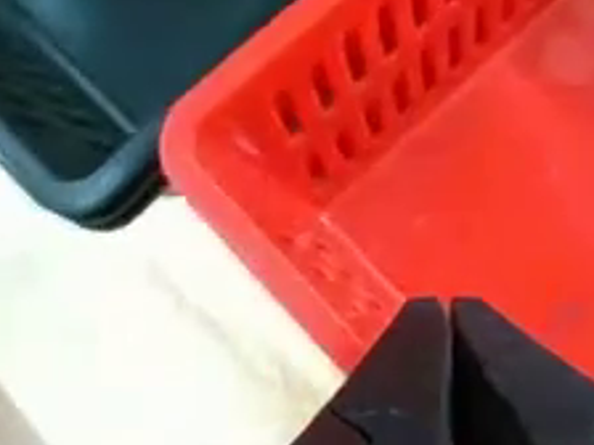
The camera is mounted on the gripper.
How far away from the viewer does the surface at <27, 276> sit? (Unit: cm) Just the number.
34.2
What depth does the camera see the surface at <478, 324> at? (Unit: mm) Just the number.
95
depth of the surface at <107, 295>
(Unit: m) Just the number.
0.338
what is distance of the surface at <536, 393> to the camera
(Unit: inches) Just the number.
3.0
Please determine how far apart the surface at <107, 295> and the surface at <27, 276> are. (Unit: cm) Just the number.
3.2
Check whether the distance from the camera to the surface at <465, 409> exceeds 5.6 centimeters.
Yes.
